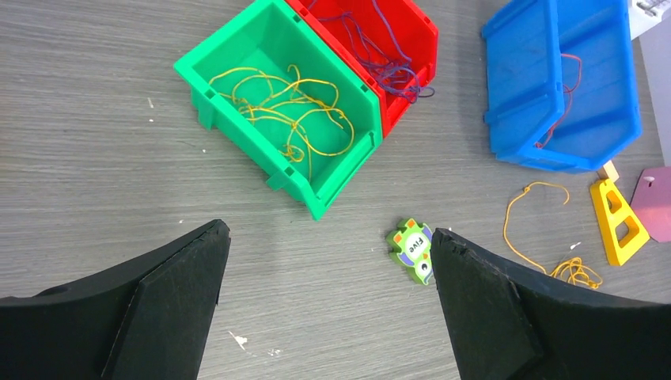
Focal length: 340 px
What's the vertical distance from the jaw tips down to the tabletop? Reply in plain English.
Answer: The tips are 21.4 centimeters up.
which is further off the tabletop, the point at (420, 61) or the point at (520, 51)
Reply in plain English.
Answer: The point at (520, 51) is higher.
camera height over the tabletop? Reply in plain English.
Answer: It's 35.5 centimeters up.
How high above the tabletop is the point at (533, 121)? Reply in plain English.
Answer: Its height is 7.8 centimeters.
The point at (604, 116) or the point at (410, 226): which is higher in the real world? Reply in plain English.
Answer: It's the point at (604, 116).
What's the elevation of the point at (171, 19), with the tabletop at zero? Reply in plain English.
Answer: It's 0.0 centimeters up.
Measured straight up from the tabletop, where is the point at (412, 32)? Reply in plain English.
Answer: Its height is 6.0 centimeters.
